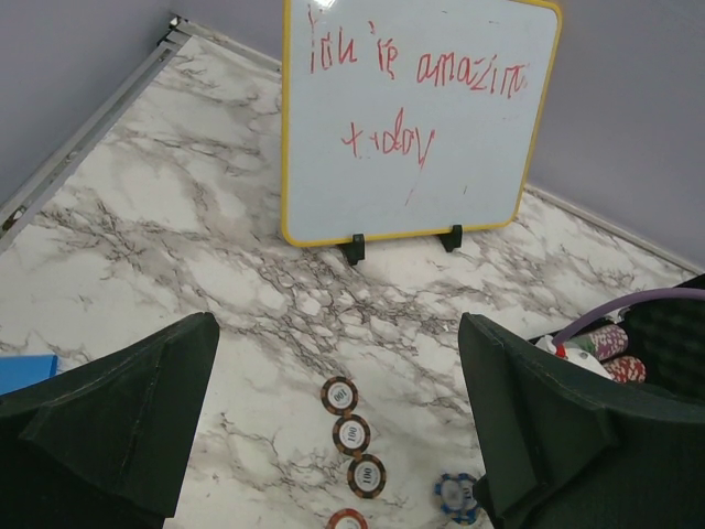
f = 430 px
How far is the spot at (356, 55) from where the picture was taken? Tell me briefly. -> Estimated at 431 mm.
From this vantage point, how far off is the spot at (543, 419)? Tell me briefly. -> Around 84 mm.
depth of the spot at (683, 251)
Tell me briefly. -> 785 mm, roughly.
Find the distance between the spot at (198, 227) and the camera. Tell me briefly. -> Roughly 484 mm.
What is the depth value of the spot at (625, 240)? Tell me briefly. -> Roughly 756 mm from the viewpoint.
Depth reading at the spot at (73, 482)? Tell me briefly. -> Looks like 73 mm.
